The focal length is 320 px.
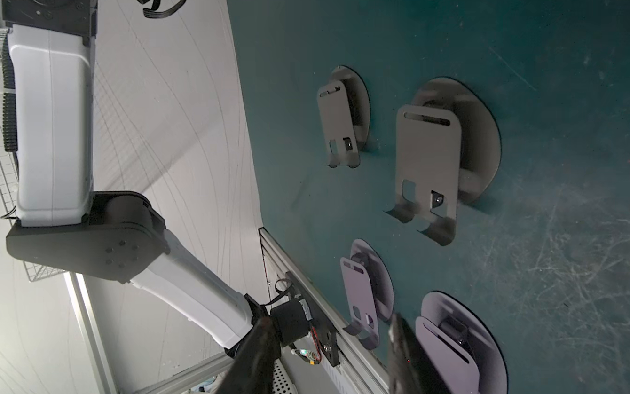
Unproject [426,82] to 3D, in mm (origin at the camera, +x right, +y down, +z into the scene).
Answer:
(85, -82, 228)

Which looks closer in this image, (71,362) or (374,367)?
(374,367)

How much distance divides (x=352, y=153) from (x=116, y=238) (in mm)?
258

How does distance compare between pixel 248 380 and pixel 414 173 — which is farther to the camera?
pixel 414 173

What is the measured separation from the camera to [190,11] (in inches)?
25.54

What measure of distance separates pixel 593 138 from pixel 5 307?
0.909 meters

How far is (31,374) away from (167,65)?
0.645 meters

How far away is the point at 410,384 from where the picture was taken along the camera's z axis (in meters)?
0.071

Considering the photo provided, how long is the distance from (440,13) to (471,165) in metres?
0.100

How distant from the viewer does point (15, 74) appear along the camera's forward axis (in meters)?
0.264

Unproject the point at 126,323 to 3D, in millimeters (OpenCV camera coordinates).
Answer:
(-422, 257, 768)

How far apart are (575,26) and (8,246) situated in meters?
0.449

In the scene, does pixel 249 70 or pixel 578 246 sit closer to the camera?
pixel 578 246

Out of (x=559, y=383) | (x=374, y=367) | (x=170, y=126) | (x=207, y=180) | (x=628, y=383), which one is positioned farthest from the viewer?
(x=207, y=180)

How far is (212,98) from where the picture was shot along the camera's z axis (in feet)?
2.349

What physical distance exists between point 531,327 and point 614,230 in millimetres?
84

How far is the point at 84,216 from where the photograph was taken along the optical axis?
32.8cm

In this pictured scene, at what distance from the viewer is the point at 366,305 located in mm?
364

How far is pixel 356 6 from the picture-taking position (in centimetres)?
27.9

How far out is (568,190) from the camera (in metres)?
0.164

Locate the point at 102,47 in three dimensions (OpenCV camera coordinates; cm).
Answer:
(-41.4, -27.6, 60.5)

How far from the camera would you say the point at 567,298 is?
0.181 metres

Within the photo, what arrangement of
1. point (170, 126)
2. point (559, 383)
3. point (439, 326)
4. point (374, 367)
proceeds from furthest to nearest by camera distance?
point (170, 126) > point (374, 367) > point (439, 326) > point (559, 383)
